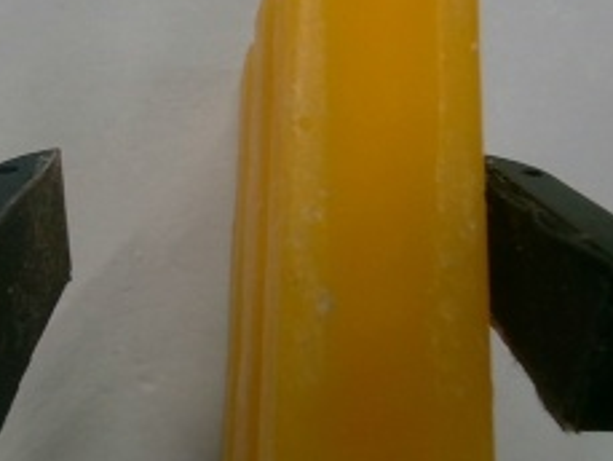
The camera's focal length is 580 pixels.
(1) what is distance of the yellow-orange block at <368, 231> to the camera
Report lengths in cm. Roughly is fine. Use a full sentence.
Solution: The distance between the lens and the yellow-orange block at <368, 231> is 8cm.
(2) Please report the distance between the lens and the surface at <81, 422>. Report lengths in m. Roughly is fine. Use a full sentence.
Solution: The camera is separated from the surface at <81, 422> by 0.13m.
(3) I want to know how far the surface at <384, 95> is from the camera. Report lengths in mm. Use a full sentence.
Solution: From the viewpoint of this photo, the surface at <384, 95> is 83mm away.
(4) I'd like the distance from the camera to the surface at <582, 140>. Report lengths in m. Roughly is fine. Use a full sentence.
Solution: The estimated depth of the surface at <582, 140> from the camera is 0.17m.
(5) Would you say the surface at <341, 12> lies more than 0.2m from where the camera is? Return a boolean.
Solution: False
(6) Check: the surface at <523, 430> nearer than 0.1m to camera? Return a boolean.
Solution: False
